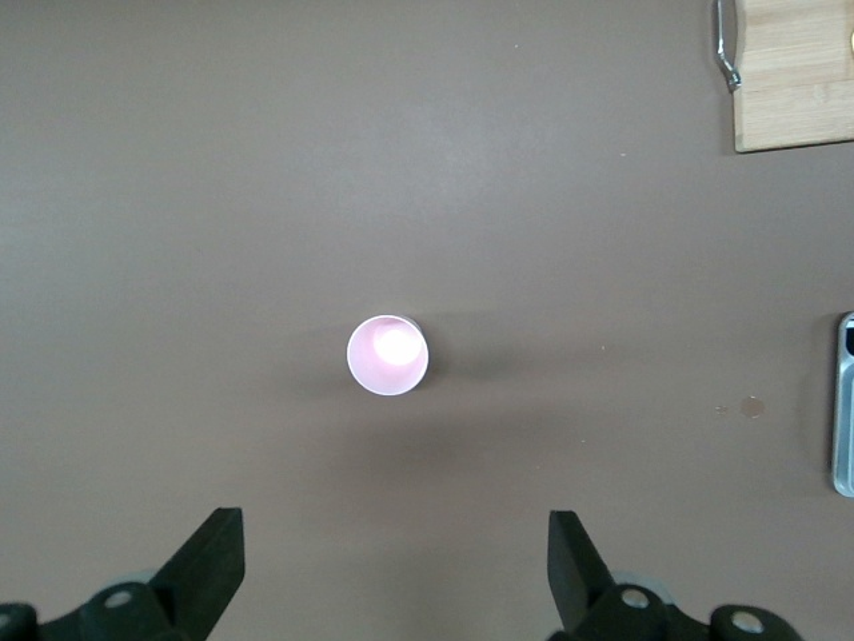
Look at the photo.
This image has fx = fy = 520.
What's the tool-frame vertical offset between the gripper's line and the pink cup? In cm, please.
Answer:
0.4 up
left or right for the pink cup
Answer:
left
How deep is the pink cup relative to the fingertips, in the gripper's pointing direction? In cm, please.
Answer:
40.1
